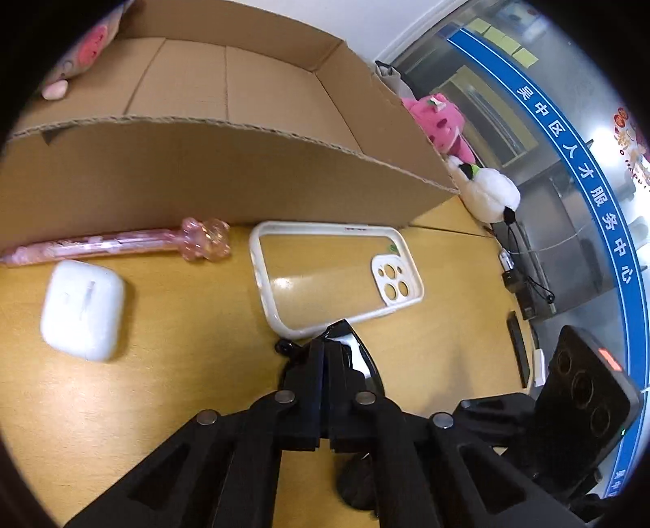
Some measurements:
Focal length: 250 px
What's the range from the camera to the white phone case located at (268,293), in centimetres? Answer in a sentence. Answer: The distance between the lens and the white phone case located at (268,293) is 14.2 centimetres.
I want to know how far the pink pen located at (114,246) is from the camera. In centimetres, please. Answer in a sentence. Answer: In this image, the depth of the pink pen located at (114,246) is roughly 8.8 centimetres.
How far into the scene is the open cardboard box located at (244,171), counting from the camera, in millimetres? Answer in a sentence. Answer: Relative to the camera, the open cardboard box located at (244,171) sits at a depth of 90 millimetres.
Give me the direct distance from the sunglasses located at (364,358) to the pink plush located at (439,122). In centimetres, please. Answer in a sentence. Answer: The real-world distance between the sunglasses located at (364,358) and the pink plush located at (439,122) is approximately 50.7 centimetres.
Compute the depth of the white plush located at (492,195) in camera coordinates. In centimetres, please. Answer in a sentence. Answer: The distance between the lens and the white plush located at (492,195) is 40.9 centimetres.
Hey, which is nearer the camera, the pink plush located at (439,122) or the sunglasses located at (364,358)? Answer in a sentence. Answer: In this photo, of the pink plush located at (439,122) and the sunglasses located at (364,358), the one closer to the camera is the sunglasses.
